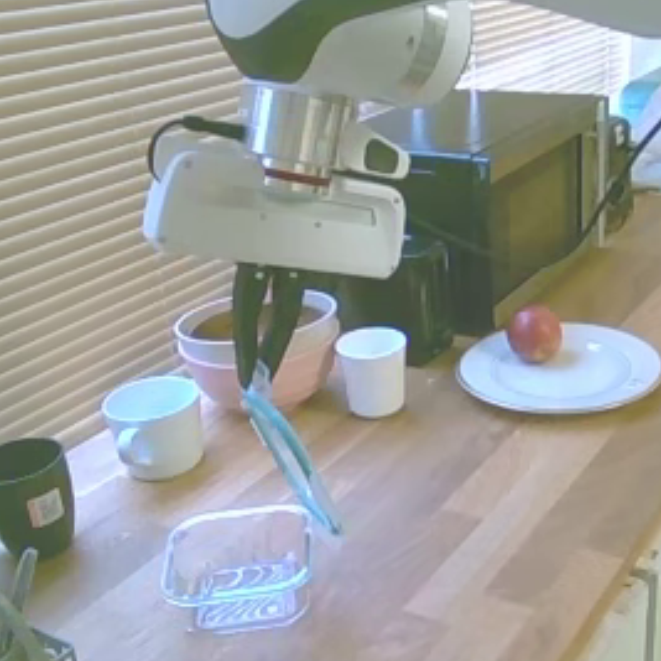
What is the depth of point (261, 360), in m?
0.777
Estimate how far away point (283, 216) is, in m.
0.728
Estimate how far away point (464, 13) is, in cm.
63.7
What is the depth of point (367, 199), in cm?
75.7
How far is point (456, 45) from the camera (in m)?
0.636
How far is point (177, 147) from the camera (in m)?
0.685
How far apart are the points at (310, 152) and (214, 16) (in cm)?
13.6
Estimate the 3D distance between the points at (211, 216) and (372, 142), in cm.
13.2
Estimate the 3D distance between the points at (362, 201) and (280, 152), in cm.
8.8
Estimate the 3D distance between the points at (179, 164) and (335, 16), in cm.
19.4
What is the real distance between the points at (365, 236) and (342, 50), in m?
0.202
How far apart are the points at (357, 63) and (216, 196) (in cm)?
16.3
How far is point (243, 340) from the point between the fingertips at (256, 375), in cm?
3.1
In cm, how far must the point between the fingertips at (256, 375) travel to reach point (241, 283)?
7.5
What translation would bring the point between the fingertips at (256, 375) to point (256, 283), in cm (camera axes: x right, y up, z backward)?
0.6, 6.9, 3.5
